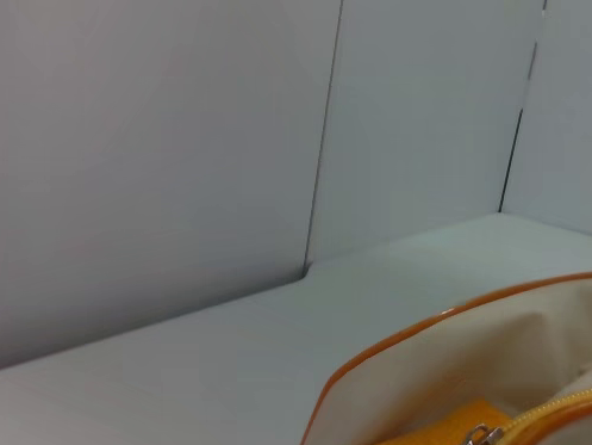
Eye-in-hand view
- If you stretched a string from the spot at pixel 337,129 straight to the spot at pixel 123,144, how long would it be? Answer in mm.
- 225 millimeters
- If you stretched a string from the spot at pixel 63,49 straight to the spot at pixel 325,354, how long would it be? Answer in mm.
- 244 millimeters
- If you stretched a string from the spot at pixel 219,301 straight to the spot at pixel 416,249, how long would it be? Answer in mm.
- 253 millimeters
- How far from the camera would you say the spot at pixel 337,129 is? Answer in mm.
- 618 millimeters
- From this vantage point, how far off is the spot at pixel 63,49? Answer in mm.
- 399 millimeters
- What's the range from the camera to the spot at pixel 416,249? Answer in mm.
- 730 millimeters
